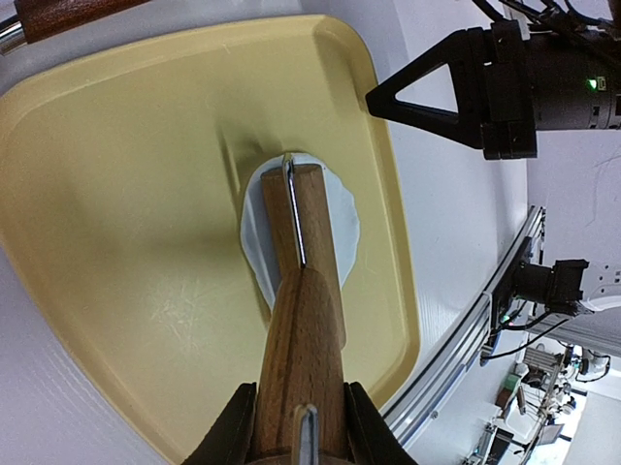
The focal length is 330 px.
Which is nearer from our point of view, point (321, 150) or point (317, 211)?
point (317, 211)

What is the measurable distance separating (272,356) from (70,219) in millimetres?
99

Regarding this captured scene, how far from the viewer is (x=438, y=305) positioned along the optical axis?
0.33 meters

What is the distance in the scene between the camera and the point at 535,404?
6.724 ft

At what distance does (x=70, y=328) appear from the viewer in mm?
117

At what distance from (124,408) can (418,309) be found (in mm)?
263

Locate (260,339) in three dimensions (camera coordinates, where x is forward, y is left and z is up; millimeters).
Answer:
(183, 24, -66)

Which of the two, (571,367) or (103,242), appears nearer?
(103,242)

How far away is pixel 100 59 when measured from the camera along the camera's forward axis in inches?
4.29

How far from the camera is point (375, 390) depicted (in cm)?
27.4

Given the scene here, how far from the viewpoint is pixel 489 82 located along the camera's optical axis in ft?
0.42

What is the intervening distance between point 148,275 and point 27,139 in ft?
0.27

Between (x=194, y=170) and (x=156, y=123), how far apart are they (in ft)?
0.09

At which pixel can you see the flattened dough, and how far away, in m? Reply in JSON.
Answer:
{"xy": [346, 217], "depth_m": 0.204}

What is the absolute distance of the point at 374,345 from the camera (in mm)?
259

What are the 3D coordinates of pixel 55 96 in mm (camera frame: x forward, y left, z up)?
(101, 100, 53)

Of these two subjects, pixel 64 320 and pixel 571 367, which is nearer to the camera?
pixel 64 320

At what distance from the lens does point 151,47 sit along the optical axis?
0.12m
